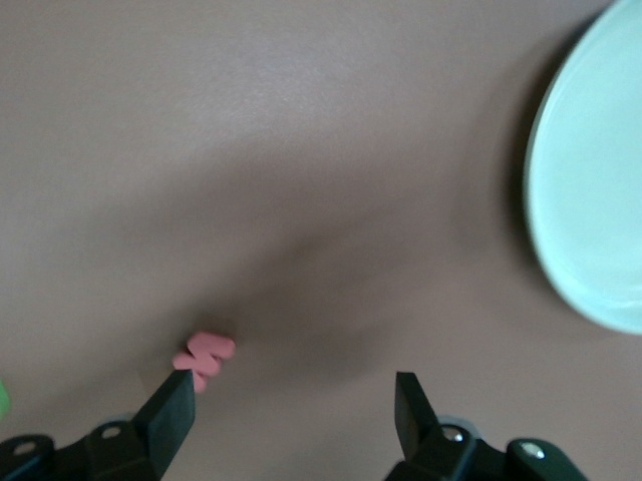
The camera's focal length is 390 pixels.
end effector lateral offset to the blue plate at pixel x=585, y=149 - Right 16.1 centimetres
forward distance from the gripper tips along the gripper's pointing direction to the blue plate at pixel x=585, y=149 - 6.7 centimetres
